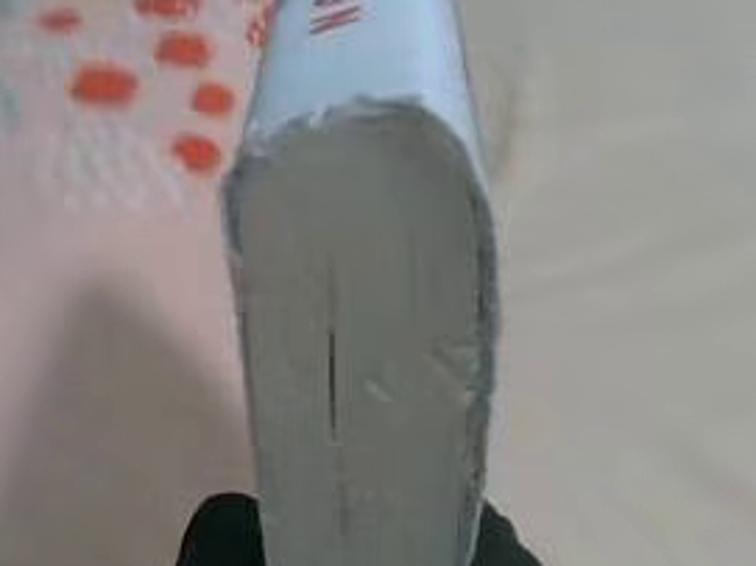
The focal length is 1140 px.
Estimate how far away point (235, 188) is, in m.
0.065
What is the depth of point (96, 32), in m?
0.516
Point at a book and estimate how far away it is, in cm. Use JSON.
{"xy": [358, 204], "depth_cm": 6.3}
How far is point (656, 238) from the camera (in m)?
0.641
